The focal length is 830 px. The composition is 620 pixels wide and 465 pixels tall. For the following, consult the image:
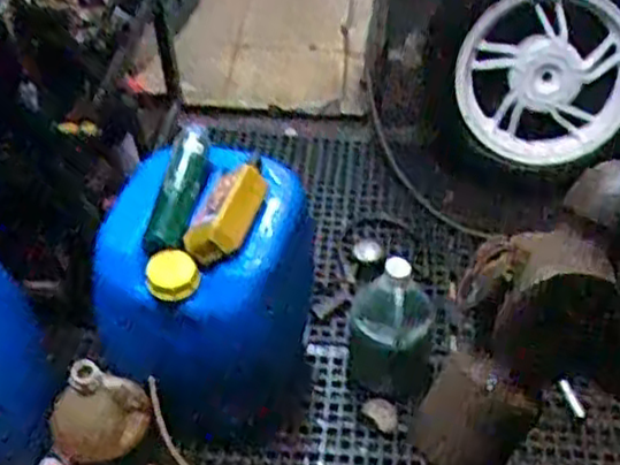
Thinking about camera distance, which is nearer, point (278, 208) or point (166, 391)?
point (278, 208)

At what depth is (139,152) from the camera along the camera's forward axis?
1826 mm

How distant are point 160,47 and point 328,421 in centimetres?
85.4

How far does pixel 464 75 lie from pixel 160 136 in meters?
0.696

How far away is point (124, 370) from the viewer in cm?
136.9

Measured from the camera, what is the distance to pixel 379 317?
4.425 ft

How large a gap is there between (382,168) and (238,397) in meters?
0.780

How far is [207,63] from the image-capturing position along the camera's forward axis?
82.12 inches

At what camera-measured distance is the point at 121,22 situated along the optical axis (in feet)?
5.211

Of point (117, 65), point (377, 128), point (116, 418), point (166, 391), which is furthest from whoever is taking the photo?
point (377, 128)

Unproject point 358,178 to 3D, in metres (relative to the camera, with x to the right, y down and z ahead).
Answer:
(0.111, -0.123, 1.906)

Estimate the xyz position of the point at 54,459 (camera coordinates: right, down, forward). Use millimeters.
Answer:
(-393, 350, 1299)

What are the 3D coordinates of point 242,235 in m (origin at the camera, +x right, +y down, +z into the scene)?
(-0.095, 0.004, 1.174)

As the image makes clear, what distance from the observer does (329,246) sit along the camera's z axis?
174.2cm

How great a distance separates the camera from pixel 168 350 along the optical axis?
1305 millimetres

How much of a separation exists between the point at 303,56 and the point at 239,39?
0.177 meters

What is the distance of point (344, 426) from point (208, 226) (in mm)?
487

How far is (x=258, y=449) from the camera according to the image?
4.611ft

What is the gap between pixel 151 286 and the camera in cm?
116.8

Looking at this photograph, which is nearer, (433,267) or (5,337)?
(5,337)

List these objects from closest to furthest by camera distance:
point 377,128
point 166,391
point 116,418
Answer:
1. point 116,418
2. point 166,391
3. point 377,128

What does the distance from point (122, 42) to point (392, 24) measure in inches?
25.68

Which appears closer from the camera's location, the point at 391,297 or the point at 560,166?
the point at 391,297
